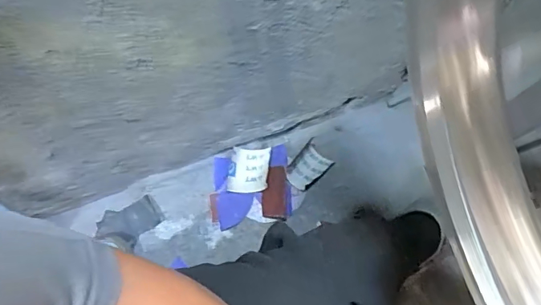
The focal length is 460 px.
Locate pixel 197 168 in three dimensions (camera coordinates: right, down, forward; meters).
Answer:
(-0.138, 0.029, 0.864)

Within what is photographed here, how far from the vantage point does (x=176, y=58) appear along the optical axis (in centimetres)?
64.8

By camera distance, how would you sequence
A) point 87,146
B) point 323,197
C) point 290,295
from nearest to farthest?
1. point 290,295
2. point 87,146
3. point 323,197

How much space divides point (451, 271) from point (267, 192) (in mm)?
333

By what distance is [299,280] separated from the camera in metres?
0.351

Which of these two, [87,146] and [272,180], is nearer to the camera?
[87,146]

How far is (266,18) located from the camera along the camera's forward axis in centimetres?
64.7

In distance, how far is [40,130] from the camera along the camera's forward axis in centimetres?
66.1

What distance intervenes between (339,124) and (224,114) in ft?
0.852

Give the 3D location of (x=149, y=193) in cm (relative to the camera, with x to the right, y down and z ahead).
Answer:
(-22.3, 7.5, 84.7)

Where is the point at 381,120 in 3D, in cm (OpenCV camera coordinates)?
(22.7, -6.5, 93.8)

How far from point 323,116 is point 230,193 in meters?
0.239

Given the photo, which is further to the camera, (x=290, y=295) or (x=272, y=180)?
(x=272, y=180)

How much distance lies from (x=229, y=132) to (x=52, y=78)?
1.055 feet

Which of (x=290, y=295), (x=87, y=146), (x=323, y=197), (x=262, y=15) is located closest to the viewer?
(x=290, y=295)

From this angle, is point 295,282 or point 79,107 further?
point 79,107

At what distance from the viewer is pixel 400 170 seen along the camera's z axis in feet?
2.670

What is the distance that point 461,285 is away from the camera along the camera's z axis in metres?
0.700

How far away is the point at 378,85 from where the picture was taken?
0.873m

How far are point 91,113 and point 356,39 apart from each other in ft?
1.419

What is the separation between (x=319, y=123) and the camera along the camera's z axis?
91.7cm

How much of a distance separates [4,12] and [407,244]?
2.044 ft

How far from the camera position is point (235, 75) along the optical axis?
72.1 cm
